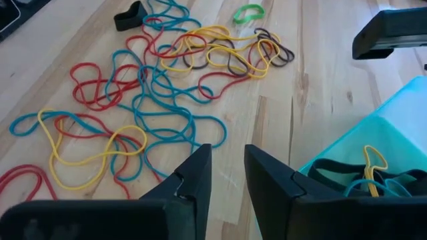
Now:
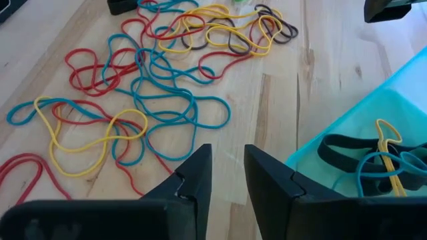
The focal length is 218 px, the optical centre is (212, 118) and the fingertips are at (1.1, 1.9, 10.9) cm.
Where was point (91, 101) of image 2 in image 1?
[93, 115]
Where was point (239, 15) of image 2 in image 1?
[239, 38]
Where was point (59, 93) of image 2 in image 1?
[62, 105]
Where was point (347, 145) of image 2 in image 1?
[336, 170]
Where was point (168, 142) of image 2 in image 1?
[165, 160]
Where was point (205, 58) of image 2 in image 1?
[205, 78]
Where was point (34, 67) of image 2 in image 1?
[39, 79]
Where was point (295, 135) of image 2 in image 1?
[287, 158]
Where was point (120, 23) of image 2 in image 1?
[125, 39]
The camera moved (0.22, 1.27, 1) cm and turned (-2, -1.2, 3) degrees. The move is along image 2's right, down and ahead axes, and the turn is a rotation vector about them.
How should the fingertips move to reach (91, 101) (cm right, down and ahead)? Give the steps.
Match in image 1: (93, 115)
Lens distortion: small
With the camera's turn undone = (93, 115) rotated by (2, 1.2, -3) degrees = (99, 114)
Parallax in y = 114 - 101 = 13 px
Pixels from centre = 114 - 118 = -4 px
Depth = (focal length * move down - pixels from centre * move ahead) / parallax = (218 * 1.27 - (-4) * 1) / 13 = (276.86 - (-4)) / 13 = 280.86 / 13 = 21.6 cm
Right of the camera: about -12.1 cm
Down from the camera: about -1.8 cm
From the fingertips = (right, down, depth) - fingertips = (-12.1, -1.8, 21.6) - (1.1, 1.9, 10.9) = (-13.2, -3.7, 10.7) cm
Is that point where the fingertips would close? no
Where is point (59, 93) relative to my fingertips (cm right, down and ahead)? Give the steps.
Match in image 1: (62, 105)
Lens distortion: small, but the parallax is too slight for a reliable depth
Depth: about 22.0 cm
Right of the camera: about -15.6 cm
Down from the camera: about -2.6 cm
From the fingertips = (right, down, depth) - fingertips = (-15.6, -2.6, 22.0) - (1.1, 1.9, 10.9) = (-16.7, -4.5, 11.1) cm
Is that point where the fingertips would close? no
